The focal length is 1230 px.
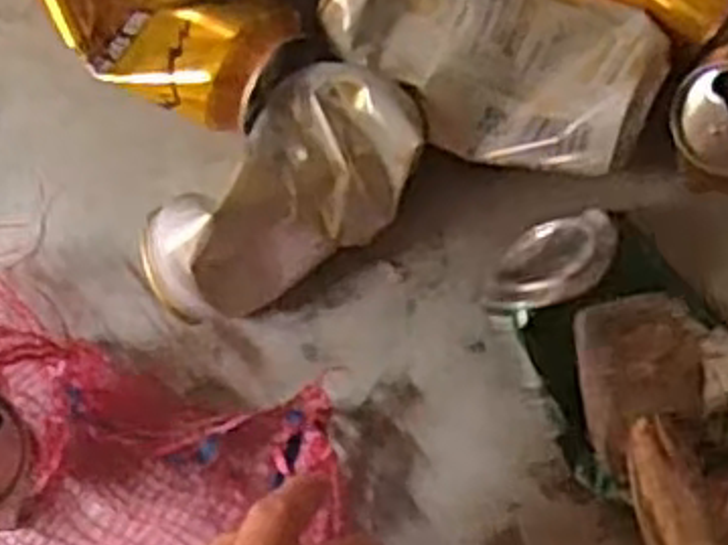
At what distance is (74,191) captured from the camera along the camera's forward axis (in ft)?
1.948

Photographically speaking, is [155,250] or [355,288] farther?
[355,288]

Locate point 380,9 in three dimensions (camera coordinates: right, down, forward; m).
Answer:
(0.007, -0.123, 0.577)

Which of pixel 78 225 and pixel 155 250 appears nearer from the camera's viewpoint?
pixel 155 250

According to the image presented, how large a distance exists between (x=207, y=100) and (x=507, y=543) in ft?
0.794

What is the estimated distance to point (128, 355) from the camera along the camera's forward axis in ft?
1.885

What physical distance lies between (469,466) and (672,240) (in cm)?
14.5

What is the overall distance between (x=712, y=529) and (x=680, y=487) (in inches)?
0.77

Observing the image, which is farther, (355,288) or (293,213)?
(355,288)

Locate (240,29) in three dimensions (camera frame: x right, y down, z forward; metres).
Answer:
(-0.056, -0.111, 0.560)

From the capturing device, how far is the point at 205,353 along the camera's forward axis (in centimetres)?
57.8

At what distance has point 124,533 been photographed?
554mm

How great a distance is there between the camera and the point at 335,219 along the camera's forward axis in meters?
0.547

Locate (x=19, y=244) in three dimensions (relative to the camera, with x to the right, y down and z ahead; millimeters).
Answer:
(-166, -14, 584)

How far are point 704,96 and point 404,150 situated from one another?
0.445ft

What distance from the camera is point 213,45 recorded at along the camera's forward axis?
22.08 inches

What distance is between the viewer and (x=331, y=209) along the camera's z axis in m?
0.546

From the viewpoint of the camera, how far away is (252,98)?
0.559m

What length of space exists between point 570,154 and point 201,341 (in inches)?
7.52

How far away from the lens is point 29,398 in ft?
1.848

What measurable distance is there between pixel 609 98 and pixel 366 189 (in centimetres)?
11.6
